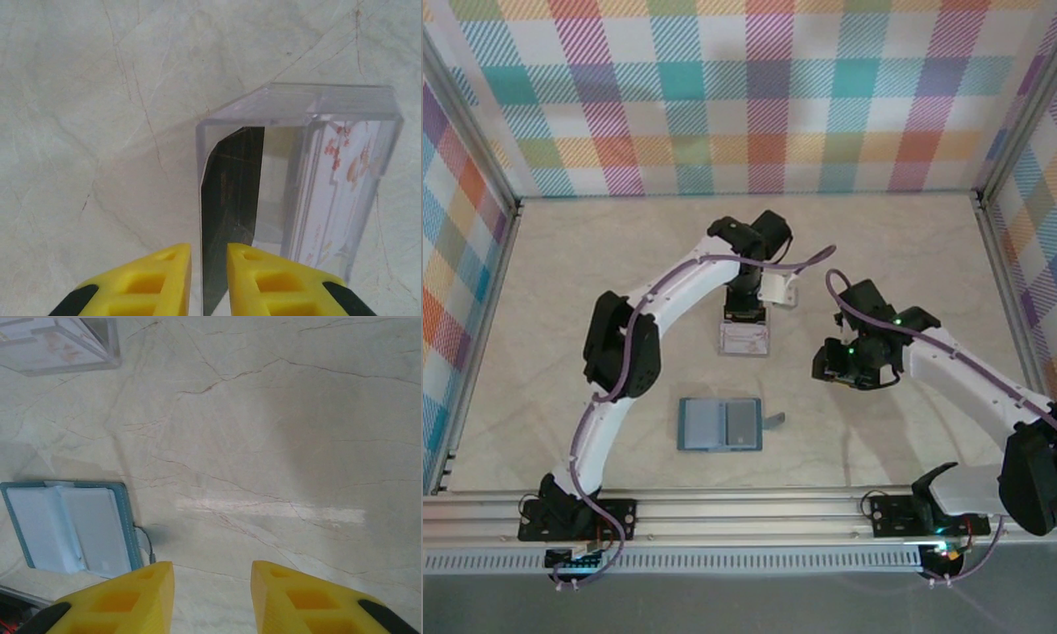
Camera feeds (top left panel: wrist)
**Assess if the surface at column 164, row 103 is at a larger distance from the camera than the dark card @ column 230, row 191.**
Yes

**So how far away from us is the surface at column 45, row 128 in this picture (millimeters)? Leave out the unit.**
168

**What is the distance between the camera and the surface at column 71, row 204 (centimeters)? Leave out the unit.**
19.3

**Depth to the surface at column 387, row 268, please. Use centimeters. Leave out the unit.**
16.6

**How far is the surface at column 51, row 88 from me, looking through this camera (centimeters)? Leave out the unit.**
15.5

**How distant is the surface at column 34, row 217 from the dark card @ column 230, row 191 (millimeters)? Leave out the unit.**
185

